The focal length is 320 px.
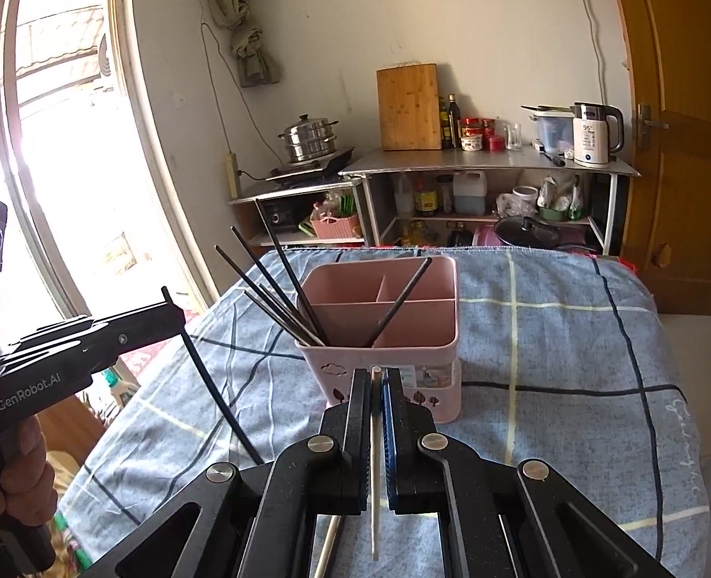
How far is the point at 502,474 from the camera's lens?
2.53 inches

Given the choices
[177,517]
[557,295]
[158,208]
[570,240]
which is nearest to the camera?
[177,517]

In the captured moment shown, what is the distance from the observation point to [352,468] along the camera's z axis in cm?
7.2

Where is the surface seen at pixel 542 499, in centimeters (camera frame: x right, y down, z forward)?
(4.0, 4.6, 5.0)

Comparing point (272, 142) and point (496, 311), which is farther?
point (272, 142)

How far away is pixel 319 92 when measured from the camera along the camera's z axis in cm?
153.9

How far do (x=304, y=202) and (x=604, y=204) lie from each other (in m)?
1.44

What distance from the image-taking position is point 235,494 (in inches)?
2.48

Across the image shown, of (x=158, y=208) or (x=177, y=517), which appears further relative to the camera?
(x=158, y=208)

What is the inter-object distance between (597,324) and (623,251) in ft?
3.66

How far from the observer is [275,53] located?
4.790 feet

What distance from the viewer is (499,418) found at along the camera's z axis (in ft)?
0.94

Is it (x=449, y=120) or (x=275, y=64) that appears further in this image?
(x=275, y=64)

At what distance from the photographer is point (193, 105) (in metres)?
1.24

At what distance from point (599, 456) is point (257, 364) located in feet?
1.42

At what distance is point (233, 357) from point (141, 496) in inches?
10.10

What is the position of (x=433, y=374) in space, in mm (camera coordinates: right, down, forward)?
(68, 75, 271)

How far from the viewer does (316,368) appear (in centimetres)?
30.6

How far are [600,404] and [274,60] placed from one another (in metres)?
2.03

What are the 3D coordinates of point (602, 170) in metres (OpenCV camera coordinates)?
(0.858, -0.427, 0.834)

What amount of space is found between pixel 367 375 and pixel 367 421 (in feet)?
0.09

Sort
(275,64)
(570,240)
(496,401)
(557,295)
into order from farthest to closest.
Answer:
1. (275,64)
2. (570,240)
3. (557,295)
4. (496,401)

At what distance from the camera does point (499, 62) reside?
112.2cm
